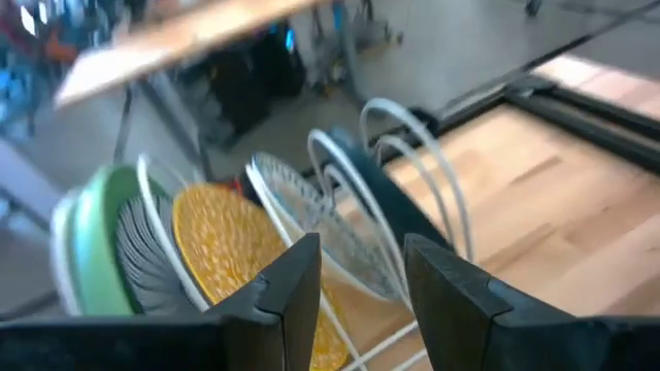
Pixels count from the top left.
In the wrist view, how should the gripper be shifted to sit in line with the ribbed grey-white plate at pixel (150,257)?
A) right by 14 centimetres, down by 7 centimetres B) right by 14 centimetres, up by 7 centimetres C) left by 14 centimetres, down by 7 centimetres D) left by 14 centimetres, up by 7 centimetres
C
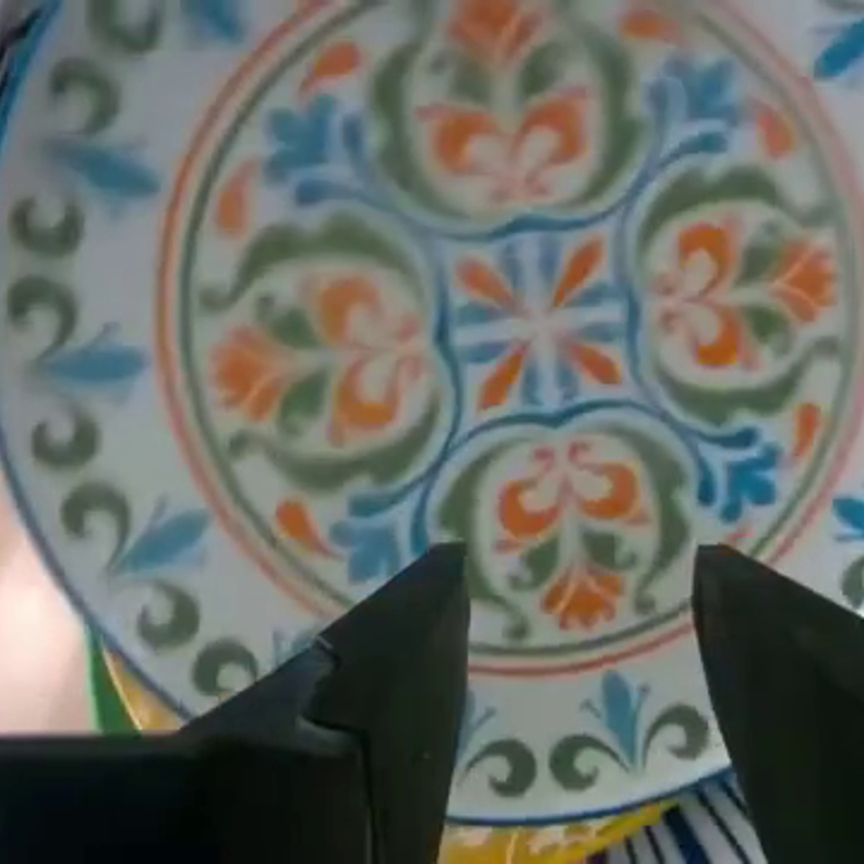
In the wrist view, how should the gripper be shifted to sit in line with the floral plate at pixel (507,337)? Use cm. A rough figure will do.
Left by 1 centimetre, up by 2 centimetres.
